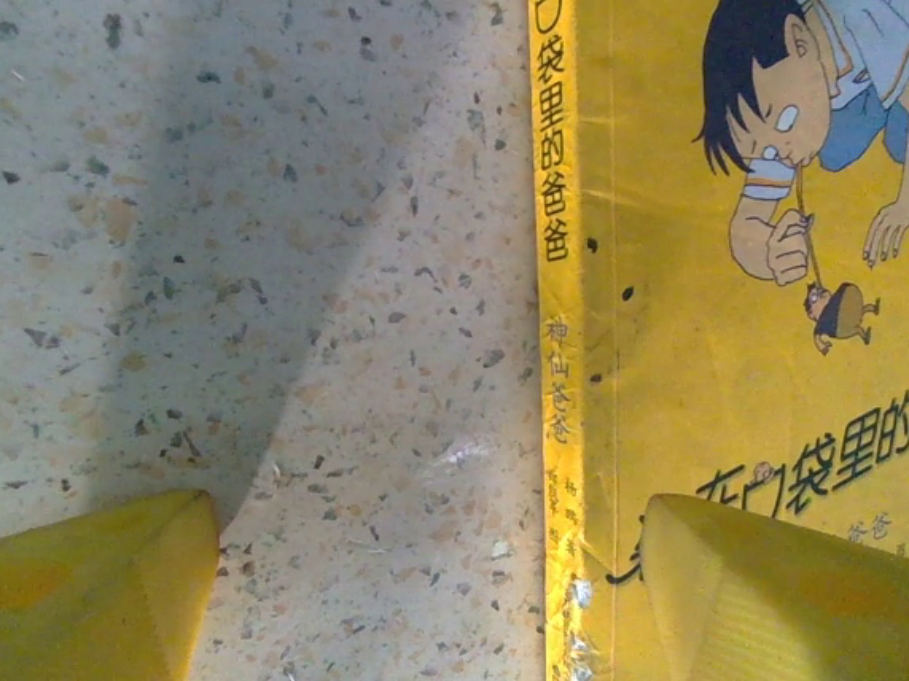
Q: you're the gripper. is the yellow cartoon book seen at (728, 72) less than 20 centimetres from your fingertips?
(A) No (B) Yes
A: B
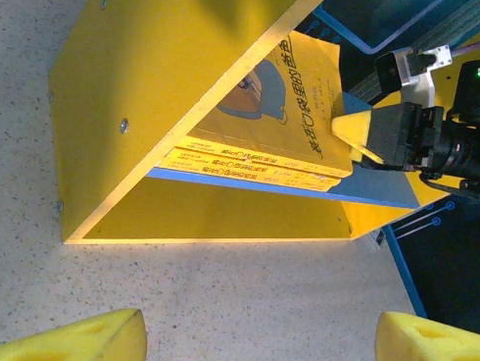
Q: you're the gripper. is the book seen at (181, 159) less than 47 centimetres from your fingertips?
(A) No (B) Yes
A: B
